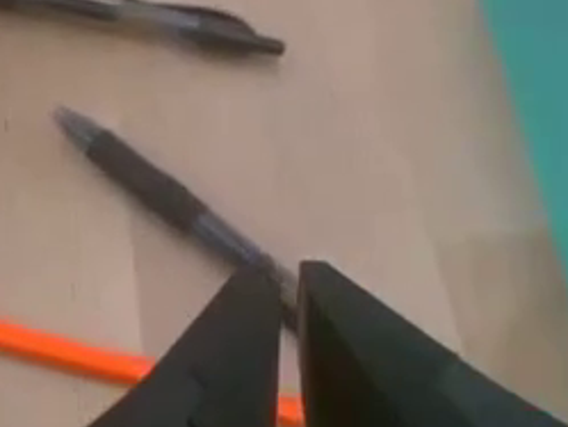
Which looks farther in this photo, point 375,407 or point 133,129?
point 133,129

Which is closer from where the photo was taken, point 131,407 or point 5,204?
point 131,407

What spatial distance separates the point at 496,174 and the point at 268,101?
0.081 m

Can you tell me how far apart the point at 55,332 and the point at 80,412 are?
0.89 inches

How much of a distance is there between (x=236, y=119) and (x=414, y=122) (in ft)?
0.202

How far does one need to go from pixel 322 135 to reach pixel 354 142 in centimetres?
1.1

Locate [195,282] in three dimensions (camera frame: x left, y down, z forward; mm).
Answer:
(26, 20, 215)

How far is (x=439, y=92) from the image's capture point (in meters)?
0.263

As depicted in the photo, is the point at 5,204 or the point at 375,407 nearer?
the point at 375,407

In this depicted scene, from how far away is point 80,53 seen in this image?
0.234 meters

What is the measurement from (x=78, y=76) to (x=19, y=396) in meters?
0.100

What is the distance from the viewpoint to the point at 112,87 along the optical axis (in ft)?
0.761

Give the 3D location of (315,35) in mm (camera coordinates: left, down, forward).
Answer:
(-11, -62, 259)

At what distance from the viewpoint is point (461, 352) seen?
0.747ft

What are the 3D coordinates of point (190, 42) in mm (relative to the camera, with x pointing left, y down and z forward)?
(32, -57, 245)

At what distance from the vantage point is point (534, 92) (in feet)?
0.840

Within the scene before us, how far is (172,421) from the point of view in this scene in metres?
0.062

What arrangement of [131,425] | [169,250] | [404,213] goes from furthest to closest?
[404,213] > [169,250] > [131,425]

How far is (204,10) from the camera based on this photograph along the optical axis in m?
0.247

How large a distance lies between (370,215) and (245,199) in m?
0.040

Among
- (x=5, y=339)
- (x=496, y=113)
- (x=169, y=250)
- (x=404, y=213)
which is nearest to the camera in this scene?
(x=5, y=339)

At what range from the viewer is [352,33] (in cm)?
26.3

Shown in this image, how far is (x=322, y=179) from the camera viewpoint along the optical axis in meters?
0.238
